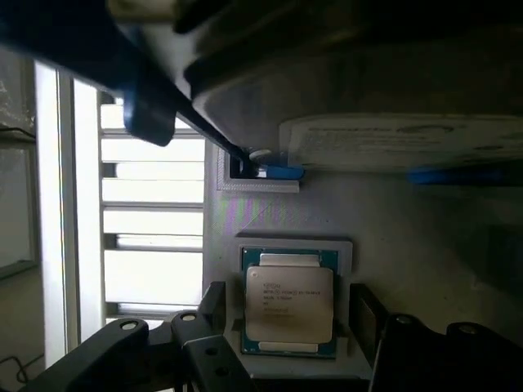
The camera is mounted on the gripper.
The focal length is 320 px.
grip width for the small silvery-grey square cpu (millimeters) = 41
